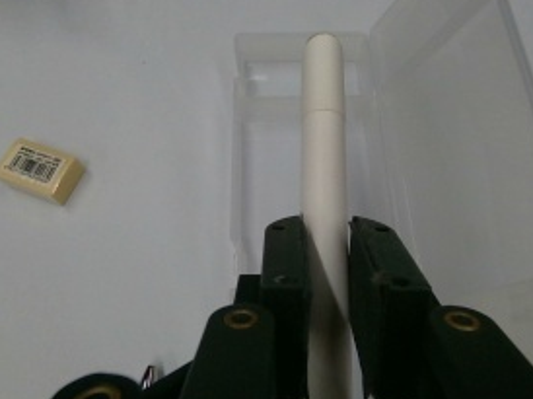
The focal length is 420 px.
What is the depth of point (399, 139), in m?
0.208
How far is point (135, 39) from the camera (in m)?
0.249
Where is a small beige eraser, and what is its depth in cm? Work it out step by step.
Location: (35, 168)
Edges: (4, 156), (75, 184)
Span in the image = √((75 - 4)² + (184 - 156)²) = 76 px
Physical span ≈ 3.5 cm
Distance from the camera = focal length × physical span / span in the image = 420 × 3.5 / 76 = 19.3 cm
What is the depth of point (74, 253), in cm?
19.8
